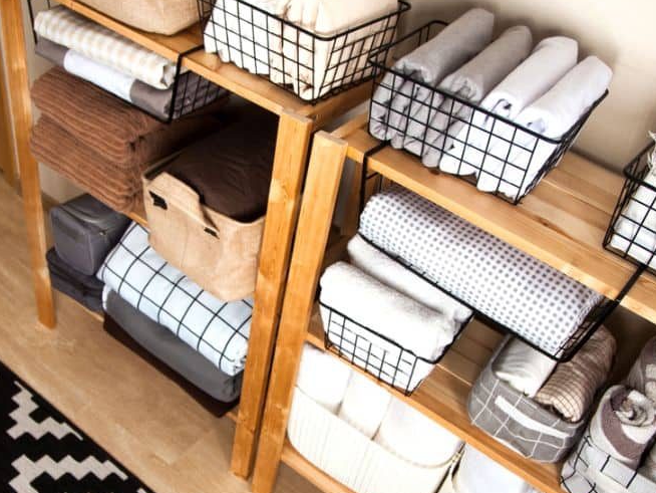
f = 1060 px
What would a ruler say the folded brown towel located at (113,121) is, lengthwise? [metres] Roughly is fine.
0.3 m
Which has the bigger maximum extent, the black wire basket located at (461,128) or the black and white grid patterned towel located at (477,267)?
the black and white grid patterned towel
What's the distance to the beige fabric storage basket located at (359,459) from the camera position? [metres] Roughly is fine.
2.0 m
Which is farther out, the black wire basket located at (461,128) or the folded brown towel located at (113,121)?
the folded brown towel
